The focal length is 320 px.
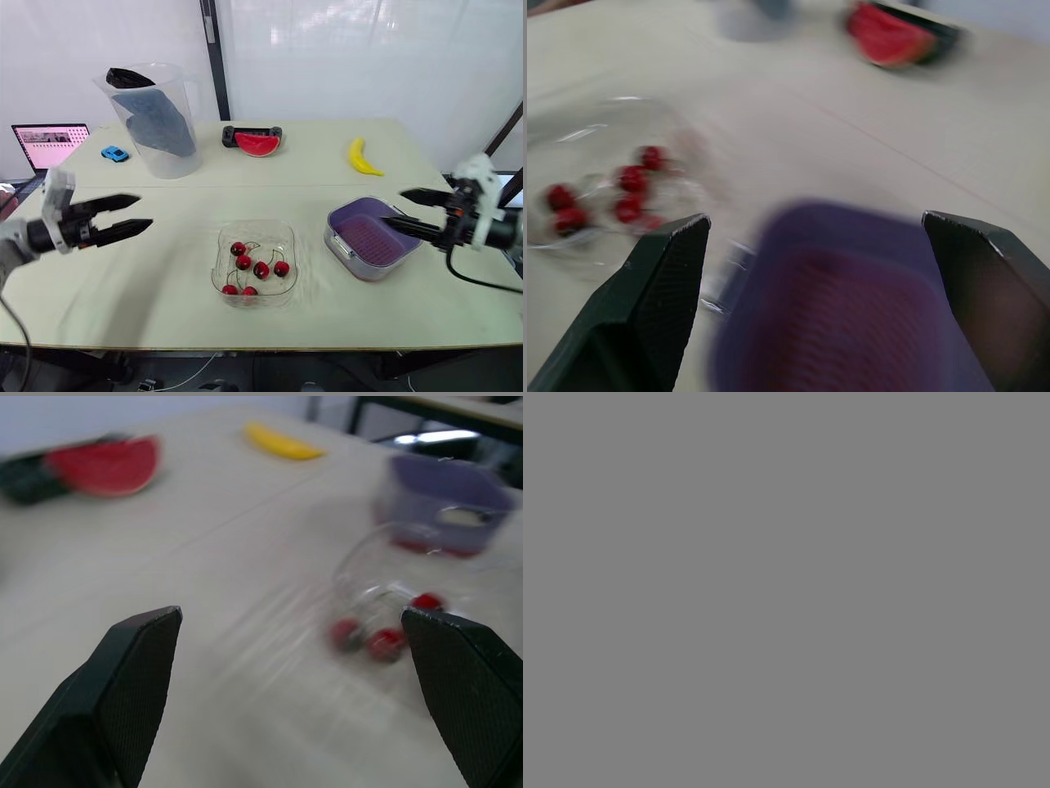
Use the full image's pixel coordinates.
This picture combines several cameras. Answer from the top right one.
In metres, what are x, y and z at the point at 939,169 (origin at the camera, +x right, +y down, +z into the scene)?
(0.163, -0.029, 0.347)

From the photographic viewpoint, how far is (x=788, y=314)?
0.242m

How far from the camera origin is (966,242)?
79 mm

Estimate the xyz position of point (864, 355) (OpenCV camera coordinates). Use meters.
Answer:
(0.052, 0.111, 0.220)

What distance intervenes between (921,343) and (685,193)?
256mm

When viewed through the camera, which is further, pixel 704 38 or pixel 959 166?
pixel 704 38

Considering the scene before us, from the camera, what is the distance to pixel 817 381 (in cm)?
21.2

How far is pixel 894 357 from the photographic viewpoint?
217 mm

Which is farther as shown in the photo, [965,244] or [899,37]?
[899,37]

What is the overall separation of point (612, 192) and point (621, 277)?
1.035 ft

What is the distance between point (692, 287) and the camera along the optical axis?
0.083m

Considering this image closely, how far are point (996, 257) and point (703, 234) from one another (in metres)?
0.076

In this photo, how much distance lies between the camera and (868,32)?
1.589 feet

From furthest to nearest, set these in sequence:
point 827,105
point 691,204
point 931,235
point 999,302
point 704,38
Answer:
point 704,38, point 827,105, point 691,204, point 931,235, point 999,302

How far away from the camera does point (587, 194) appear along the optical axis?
13.43 inches

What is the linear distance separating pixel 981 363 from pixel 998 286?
0.79 inches

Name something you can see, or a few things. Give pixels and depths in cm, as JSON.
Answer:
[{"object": "colander", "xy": [844, 302], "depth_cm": 24.6}, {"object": "bowl", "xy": [618, 176], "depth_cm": 34.1}]

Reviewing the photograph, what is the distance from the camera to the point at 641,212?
321mm
